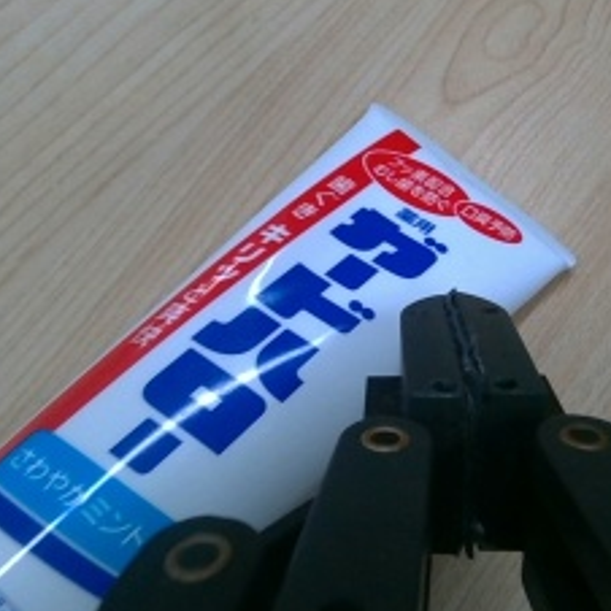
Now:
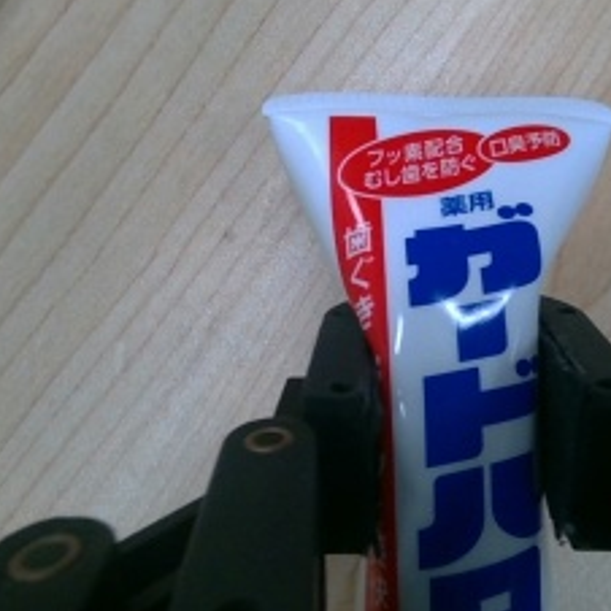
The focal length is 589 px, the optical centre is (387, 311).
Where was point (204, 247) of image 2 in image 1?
[33, 193]
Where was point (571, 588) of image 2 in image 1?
hidden
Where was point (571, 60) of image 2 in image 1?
[352, 73]
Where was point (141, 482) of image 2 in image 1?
out of view
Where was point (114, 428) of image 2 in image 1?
out of view
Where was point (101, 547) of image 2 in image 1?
on the gripper
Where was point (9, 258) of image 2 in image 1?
out of view
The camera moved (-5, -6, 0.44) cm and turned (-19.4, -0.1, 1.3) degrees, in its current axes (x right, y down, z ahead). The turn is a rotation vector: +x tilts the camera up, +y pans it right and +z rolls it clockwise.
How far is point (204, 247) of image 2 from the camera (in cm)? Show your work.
Same point in image 1: (33, 193)
Lens distortion: small
With the camera's turn undone = (33, 193) rotated by (19.4, 0.1, -1.3) degrees = (-20, -29)
Disparity in y = -29 - 247 = -276 px
Pixels from centre = -29 - 311 = -340 px
Depth = (focal length × move down - pixels from centre × move ahead) / disparity = (589 × (-6) - (-340) × 0.44) / (-276) = (-3534 - (-149.6)) / (-276) = -3384.4 / (-276) = 12.3 cm
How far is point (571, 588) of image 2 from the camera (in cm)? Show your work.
Same point in image 1: hidden, so can't triangulate
Depth ≈ 12.3 cm
